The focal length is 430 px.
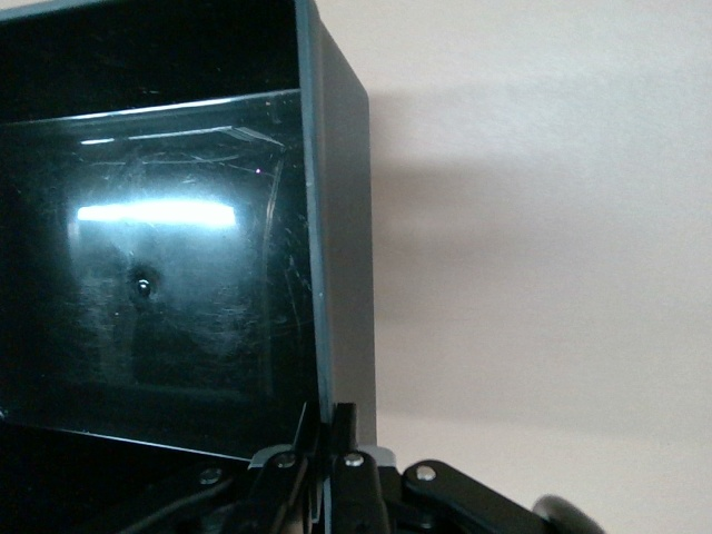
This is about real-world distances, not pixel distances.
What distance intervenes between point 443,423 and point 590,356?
133mm

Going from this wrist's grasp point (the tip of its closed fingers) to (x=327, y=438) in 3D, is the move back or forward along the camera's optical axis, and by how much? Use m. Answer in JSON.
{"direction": "back", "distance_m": 0.020}

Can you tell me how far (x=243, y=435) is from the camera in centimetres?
28.0

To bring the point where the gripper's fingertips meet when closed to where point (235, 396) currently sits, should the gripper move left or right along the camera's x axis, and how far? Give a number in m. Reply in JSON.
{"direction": "left", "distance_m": 0.069}

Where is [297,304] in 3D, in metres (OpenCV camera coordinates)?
(-0.036, 0.021, 0.254)

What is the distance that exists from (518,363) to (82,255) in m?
0.332

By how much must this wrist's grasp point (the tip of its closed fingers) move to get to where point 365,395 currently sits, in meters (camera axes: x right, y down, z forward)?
(0.014, -0.001, 0.037)

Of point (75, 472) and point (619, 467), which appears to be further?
point (619, 467)

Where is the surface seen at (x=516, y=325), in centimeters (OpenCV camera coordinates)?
(12.5, 4.5, 33.9)

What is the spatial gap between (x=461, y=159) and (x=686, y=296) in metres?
0.188

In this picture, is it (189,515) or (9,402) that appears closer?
(189,515)

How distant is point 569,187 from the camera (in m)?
0.304

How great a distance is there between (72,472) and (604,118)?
0.414m

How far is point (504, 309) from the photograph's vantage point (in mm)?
338

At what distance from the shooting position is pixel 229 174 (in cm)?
24.7

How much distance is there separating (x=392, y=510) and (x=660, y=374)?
310 millimetres

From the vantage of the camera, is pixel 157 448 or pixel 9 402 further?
pixel 9 402

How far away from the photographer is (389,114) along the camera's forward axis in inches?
12.61

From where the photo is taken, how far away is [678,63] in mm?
270

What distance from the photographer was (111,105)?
0.808ft

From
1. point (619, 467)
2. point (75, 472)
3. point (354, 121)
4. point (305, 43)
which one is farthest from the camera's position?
point (619, 467)

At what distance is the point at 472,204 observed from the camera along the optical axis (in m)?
0.323

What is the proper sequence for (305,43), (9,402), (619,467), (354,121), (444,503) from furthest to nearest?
(619,467), (9,402), (354,121), (305,43), (444,503)

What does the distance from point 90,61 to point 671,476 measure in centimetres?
47.3

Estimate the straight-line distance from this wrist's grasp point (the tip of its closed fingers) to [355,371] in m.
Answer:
0.025

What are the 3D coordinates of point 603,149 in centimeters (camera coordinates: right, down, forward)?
(16.8, -8.2, 29.3)

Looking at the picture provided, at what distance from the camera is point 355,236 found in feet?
0.579
